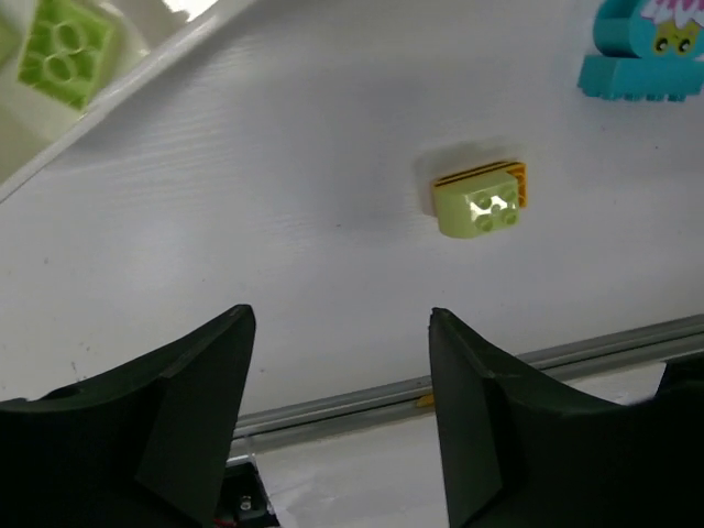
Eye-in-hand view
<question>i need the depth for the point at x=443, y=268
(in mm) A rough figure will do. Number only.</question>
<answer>333</answer>
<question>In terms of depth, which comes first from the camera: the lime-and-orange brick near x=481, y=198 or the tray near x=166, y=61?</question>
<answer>tray</answer>
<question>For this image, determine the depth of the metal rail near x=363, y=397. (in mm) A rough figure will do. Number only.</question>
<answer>384</answer>
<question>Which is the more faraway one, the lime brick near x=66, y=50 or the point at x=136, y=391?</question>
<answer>lime brick near x=66, y=50</answer>
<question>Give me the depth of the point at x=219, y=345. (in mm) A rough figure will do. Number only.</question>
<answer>111</answer>
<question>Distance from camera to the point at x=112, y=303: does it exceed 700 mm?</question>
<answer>No.</answer>
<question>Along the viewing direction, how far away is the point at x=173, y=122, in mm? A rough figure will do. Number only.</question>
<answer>250</answer>
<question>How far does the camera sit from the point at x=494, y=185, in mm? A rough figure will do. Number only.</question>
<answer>267</answer>
